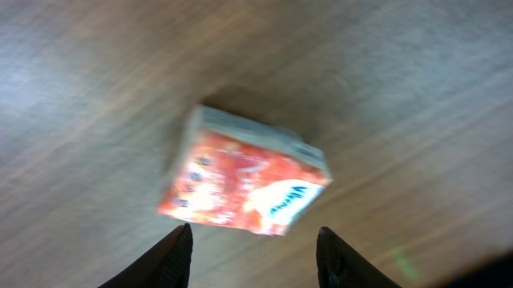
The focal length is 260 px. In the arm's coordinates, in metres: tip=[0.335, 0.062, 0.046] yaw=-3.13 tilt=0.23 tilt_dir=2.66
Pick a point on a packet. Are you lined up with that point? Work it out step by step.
Packet: at (250, 174)
Where the gripper would land: (241, 189)
Offset right in the image ≈ 0.004 m
Offset up in the image ≈ 0.008 m
Image right, in the arm's axes = (cos(yaw), sin(yaw)) = (cos(-3.13), sin(-3.13)) = (-1.000, -0.012)
Image up, in the arm's axes = (-sin(yaw), cos(yaw)) = (0.012, -1.000)
Move = offset right · image right + offset up · image up = 0.004 · (-1.000, -0.012) + 0.008 · (0.012, -1.000) = (-0.004, -0.008) m
Target = tip + move = (0.335, 0.062) + (-0.004, -0.008) = (0.331, 0.054) m
Length of the move = √((-0.004)² + (-0.008)²) = 0.009 m
Lined up (within 0.02 m)? 0.009 < 0.02, so yes
